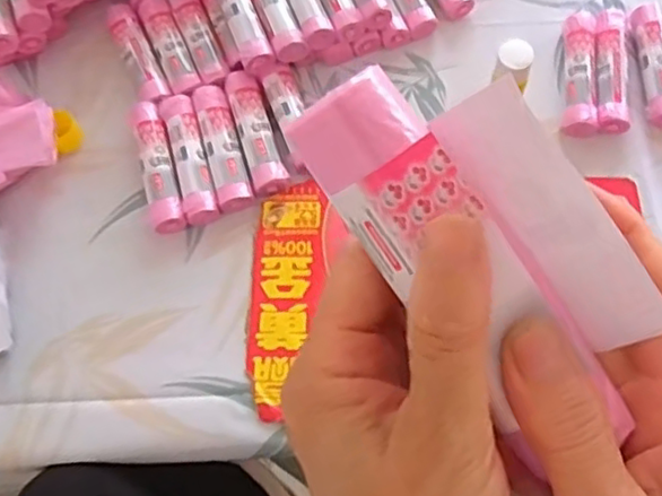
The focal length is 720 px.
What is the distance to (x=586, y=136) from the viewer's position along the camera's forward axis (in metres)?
0.615

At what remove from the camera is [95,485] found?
52.0cm

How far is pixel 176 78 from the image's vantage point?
63.7 centimetres

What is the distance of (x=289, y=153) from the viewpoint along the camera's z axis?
616mm

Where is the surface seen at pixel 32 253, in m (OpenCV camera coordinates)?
(-0.241, 0.003, 0.596)

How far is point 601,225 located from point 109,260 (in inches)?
18.88

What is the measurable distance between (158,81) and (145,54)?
0.034m

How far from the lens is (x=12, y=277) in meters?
0.589

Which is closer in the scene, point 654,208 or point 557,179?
point 557,179

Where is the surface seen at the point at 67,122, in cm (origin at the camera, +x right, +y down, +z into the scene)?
(-22.7, -10.9, 62.3)

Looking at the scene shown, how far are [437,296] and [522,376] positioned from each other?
34 millimetres

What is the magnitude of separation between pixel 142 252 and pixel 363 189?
0.440m

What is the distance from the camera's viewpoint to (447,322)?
0.575 feet

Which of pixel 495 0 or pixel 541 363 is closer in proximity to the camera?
pixel 541 363

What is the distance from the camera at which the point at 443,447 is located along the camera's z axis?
0.176m

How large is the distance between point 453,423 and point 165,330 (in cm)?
42.3

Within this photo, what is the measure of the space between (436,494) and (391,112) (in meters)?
0.093

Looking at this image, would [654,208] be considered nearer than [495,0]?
Yes

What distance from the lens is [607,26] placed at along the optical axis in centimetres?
62.8

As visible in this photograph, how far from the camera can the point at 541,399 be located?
18.5 centimetres

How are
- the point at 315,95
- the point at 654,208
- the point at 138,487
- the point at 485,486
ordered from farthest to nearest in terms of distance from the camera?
the point at 315,95 > the point at 654,208 > the point at 138,487 > the point at 485,486

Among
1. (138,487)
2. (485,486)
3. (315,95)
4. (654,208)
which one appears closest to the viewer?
(485,486)

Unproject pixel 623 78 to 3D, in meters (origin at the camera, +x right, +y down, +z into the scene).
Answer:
(0.252, -0.146, 0.605)
